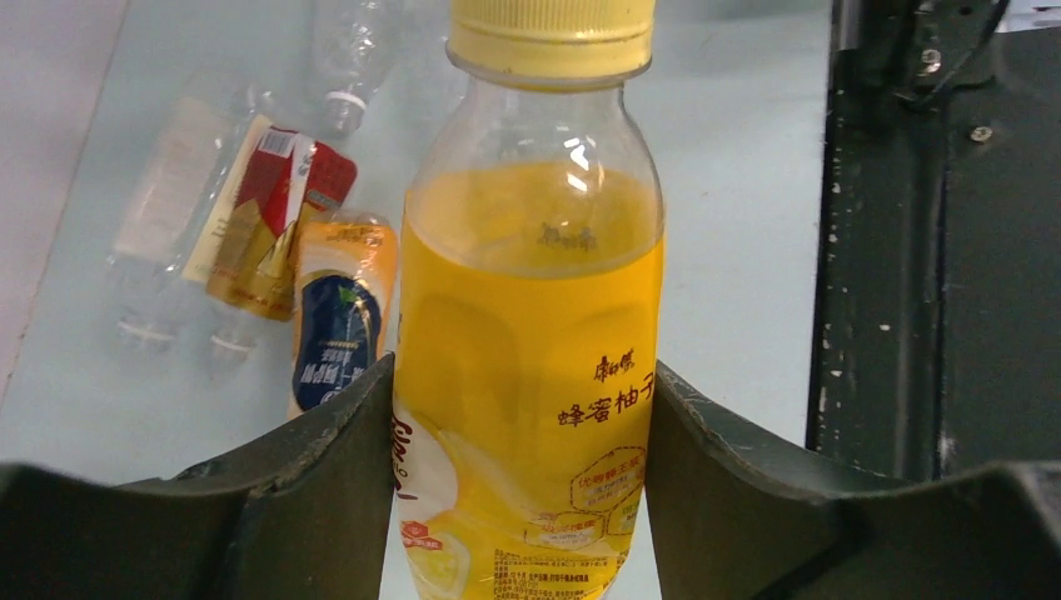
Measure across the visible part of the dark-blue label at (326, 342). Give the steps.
Real span ≈ 5.0 cm
Opposite edges: (300, 340), (376, 348)
Span in pixels = √((376 - 300)² + (348 - 340)²) = 76 px
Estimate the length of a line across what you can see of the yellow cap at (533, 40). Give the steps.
Real span ≈ 2.9 cm
Opposite edges: (449, 40), (649, 40)
Span in pixels = 649 - 449 = 200 px
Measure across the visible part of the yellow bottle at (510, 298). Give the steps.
Real span ≈ 4.9 cm
Opposite edges: (402, 293), (658, 306)
Span in pixels = √((658 - 402)² + (306 - 293)²) = 256 px
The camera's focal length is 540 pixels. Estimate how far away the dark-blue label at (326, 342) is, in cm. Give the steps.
Distance from the camera = focal length × real span / span in pixels = 540 × 5.0 / 76 = 35.5 cm
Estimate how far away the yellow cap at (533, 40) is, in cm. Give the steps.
Distance from the camera = focal length × real span / span in pixels = 540 × 2.9 / 200 = 7.8 cm
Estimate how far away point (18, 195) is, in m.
0.535
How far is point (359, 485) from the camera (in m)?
0.095
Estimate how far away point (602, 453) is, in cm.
11.2
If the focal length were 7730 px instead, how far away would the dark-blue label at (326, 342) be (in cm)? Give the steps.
Distance from the camera = focal length × real span / span in pixels = 7730 × 5.0 / 76 = 508.6 cm
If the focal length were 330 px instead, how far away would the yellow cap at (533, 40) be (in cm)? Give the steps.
Distance from the camera = focal length × real span / span in pixels = 330 × 2.9 / 200 = 4.8 cm
